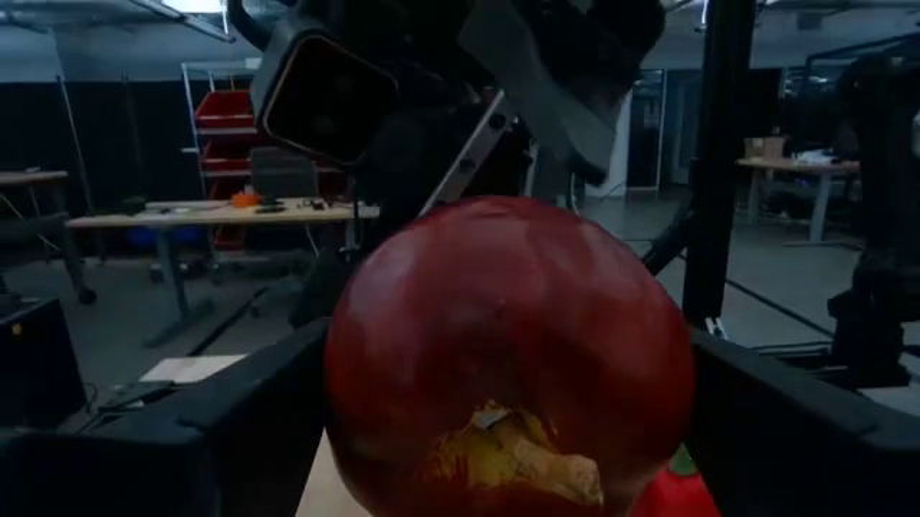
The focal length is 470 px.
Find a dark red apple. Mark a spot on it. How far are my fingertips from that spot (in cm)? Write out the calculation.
Where the fingertips would meet: at (506, 344), depth ~ 11.0 cm
Dark red apple: at (509, 354), depth ~ 7.1 cm
Forward = object depth - fingertip depth = 7.1 - 11.0 = -3.9 cm
Right of the fingertips ~ -0.3 cm
Down from the fingertips ~ -0.5 cm
Distance = sqrt(forward**2 + right**2 + down**2) = sqrt((-3.9)**2 + (-0.3)**2 + (-0.5)**2) = 3.9 cm
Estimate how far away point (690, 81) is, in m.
4.826
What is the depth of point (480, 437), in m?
0.072
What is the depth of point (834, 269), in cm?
338.8
